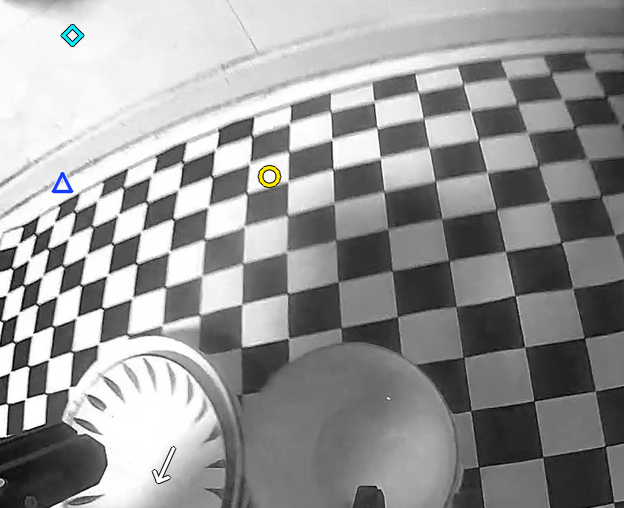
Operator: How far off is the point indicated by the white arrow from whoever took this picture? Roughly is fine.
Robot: 35 cm.
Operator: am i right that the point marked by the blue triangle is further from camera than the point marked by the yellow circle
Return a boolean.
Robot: True
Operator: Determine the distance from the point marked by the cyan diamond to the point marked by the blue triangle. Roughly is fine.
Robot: 24 cm.
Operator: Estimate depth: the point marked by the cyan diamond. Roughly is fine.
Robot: 47 cm.
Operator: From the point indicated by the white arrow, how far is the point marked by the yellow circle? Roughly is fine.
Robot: 29 cm.
